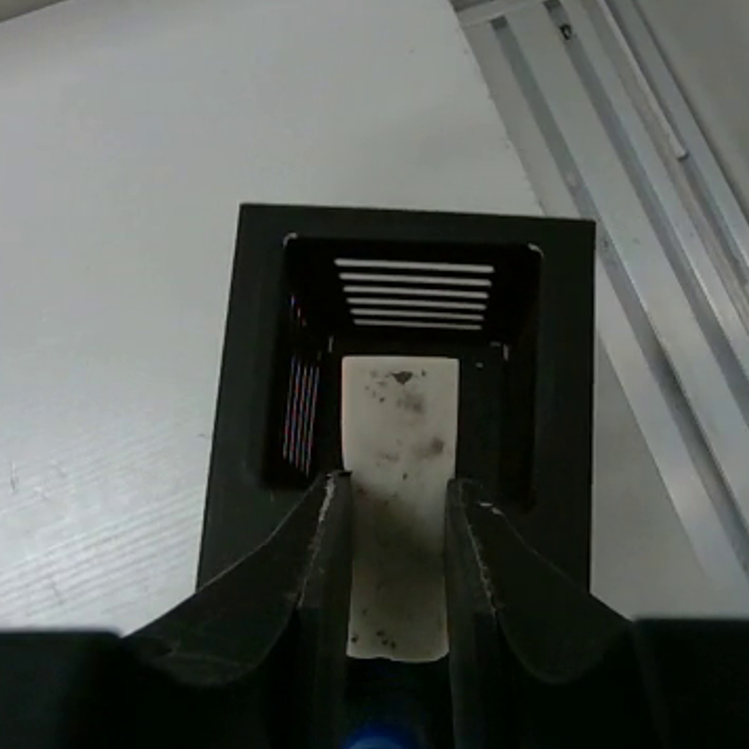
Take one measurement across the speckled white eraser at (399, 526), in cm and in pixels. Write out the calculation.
Actual size ≈ 5.3 cm
Endpoints: (399, 357), (399, 659)
Size in pixels = 659 − 357 = 302 px
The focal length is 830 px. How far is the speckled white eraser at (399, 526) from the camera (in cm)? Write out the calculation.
Distance = focal length × actual size ÷ size in pixels = 830 × 5.3 ÷ 302 = 14.6 cm
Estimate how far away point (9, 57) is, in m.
0.41
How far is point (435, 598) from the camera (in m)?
0.14
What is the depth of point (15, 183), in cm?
39.4
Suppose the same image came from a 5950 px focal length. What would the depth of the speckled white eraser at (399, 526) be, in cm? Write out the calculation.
Distance = focal length × actual size ÷ size in pixels = 5950 × 5.3 ÷ 302 = 104.4 cm
